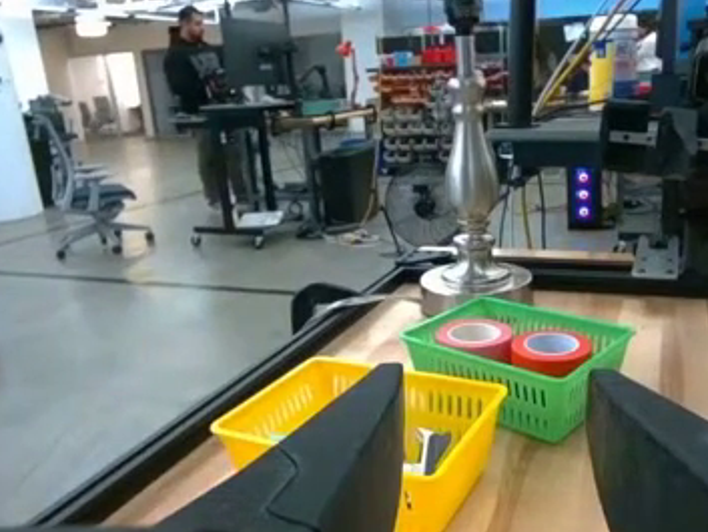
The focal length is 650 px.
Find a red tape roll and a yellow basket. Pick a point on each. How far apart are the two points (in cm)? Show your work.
Red tape roll: at (548, 352), depth ≈ 49.9 cm
Yellow basket: at (452, 404), depth ≈ 44.6 cm
Offset in the image plane ≈ 8.1 cm
Depth offset = 49.9 - 44.6 = 5.3 cm
Distance = √(offset in the image plane² + depth offset²) = √(8.1² + 5.3²) = 9.7 cm
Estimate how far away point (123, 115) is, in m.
5.048
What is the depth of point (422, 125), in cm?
382.8
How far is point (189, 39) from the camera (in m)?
4.123
